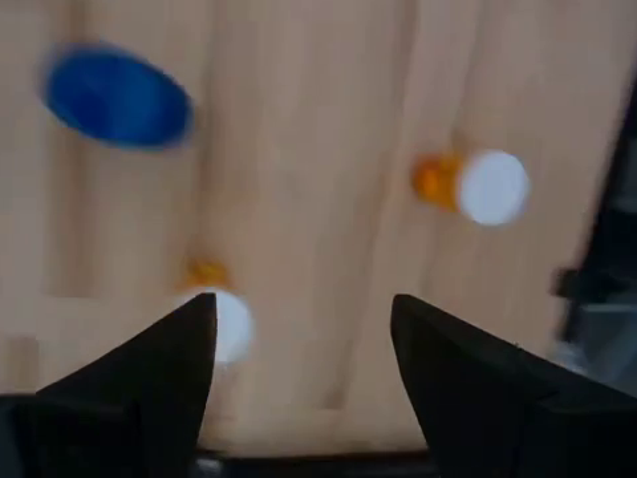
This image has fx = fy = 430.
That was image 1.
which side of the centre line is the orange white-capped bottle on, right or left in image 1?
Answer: right
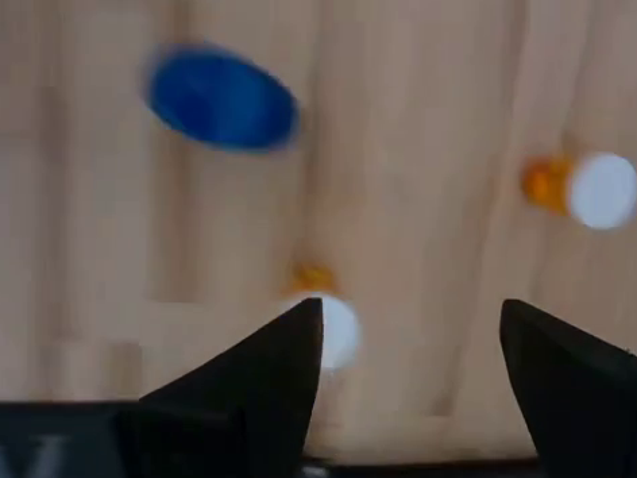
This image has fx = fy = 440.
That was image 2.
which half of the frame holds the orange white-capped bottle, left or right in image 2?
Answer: right
